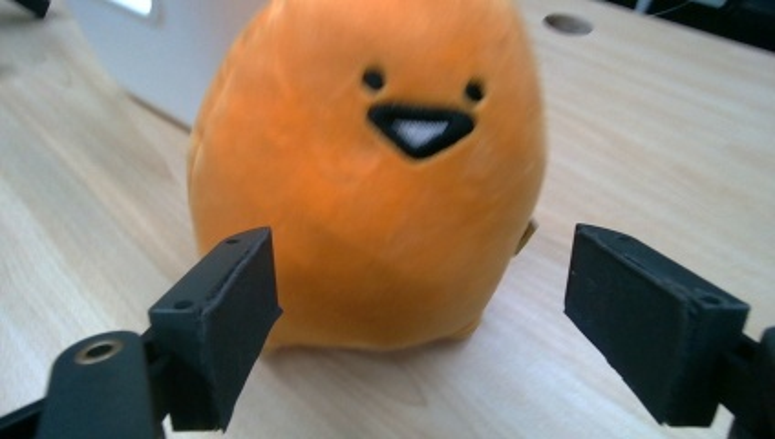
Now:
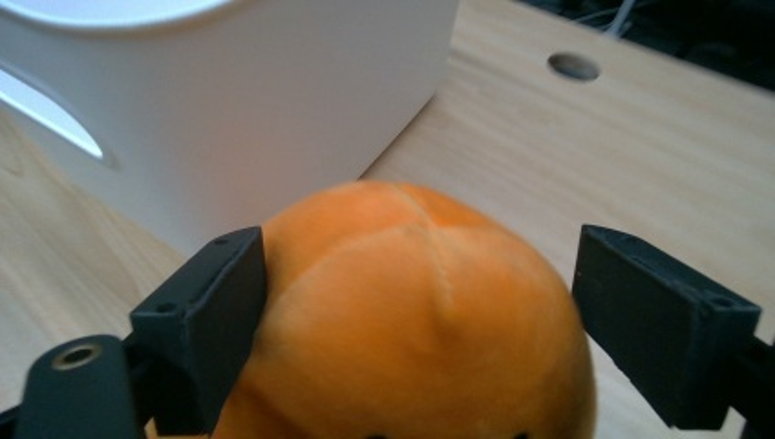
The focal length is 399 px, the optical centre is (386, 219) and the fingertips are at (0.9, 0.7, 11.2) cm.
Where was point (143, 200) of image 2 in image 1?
[178, 71]
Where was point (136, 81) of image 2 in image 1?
out of view
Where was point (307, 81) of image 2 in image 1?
out of view
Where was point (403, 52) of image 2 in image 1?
out of view
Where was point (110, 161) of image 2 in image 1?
[156, 15]
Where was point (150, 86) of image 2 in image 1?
out of view
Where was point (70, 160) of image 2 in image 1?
[118, 37]
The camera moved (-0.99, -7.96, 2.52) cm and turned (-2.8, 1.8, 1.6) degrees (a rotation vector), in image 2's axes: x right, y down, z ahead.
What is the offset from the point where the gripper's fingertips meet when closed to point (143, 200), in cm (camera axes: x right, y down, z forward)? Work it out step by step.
In image 1: (178, 71)
Lens distortion: small
With the camera's turn undone = (178, 71) rotated by (2.8, -1.8, -1.6) degrees = (153, 52)
Disparity in y = 52 − 200 = -148 px
Pixels from centre = 52 − 219 = -167 px
Depth = (focal length × move down − pixels from centre × move ahead) ÷ disparity = (399 × (-7.96) − (-167) × 2.52) ÷ (-148) = (-3176.04 − (-420.84)) ÷ (-148) = -2755.2 ÷ (-148) = 18.6 cm
Right of the camera ≈ -11.5 cm
Down from the camera ≈ -0.9 cm
Offset = (right, down, depth) − fingertips = (-11.5, -0.9, 18.6) − (0.9, 0.7, 11.2) = (-12.4, -1.6, 7.4) cm
If I closed now, would that point be between the fingertips? no
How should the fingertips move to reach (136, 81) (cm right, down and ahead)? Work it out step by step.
In image 1: out of view, so can't triangulate
Depth by eye ≈ 11.9 cm
Right of the camera ≈ -7.6 cm
Down from the camera ≈ -4.2 cm
Offset = (right, down, depth) − fingertips = (-7.6, -4.2, 11.9) − (0.9, 0.7, 11.2) = (-8.5, -4.9, 0.7) cm
If I closed now, would that point be between the fingertips? no
